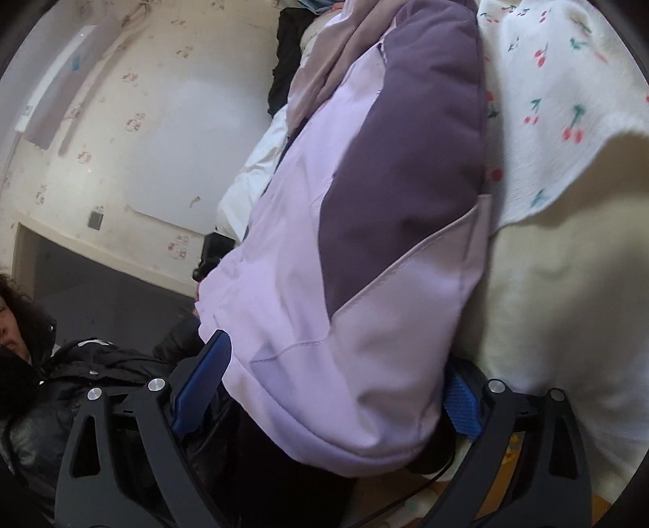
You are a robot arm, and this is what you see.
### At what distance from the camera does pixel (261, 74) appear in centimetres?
104.1

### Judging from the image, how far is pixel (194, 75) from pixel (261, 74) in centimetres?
37.2

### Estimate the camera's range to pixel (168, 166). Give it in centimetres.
93.4

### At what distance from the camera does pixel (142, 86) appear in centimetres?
81.7

